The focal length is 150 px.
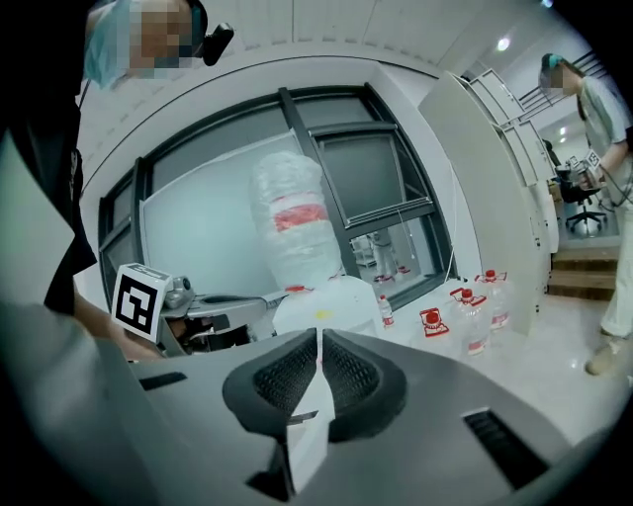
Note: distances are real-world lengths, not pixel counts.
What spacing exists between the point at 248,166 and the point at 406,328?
167.3 centimetres

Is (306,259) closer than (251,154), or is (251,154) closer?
(306,259)

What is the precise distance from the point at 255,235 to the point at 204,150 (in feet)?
3.652

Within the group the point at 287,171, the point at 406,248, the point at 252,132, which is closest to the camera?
the point at 287,171

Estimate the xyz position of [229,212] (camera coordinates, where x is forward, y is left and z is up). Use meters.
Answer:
(1.045, 0.692, 0.314)

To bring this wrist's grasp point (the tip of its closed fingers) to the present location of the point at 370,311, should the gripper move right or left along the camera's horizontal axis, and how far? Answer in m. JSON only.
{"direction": "right", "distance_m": 0.165}

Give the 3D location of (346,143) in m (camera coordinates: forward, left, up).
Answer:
(1.187, -0.260, 1.013)

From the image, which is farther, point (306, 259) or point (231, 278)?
point (231, 278)

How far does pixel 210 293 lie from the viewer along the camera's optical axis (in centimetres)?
102.9

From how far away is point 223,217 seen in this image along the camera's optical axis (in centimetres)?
103.9

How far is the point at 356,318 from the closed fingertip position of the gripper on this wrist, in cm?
36.4

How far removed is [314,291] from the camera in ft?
1.569

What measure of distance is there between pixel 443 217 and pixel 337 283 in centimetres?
128.9

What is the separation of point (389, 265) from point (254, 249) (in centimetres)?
146.2

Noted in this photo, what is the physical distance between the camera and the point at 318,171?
0.488 metres

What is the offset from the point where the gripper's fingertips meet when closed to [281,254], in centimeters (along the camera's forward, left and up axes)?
(34.6, 10.8, 4.9)

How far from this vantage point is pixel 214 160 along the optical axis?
1030 millimetres

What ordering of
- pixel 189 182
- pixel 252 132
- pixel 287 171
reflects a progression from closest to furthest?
pixel 287 171 < pixel 189 182 < pixel 252 132

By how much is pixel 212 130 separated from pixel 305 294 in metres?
1.888

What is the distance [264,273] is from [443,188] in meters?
1.629

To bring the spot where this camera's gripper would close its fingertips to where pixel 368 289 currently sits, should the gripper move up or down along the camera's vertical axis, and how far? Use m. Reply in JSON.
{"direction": "down", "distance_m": 0.055}

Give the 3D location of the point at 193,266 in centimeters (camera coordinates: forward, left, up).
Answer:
(101.0, 102.6, -10.9)

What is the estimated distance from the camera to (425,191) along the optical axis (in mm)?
1131

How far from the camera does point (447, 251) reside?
3.727ft

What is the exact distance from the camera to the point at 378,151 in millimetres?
1244

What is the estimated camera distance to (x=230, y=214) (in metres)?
1.046
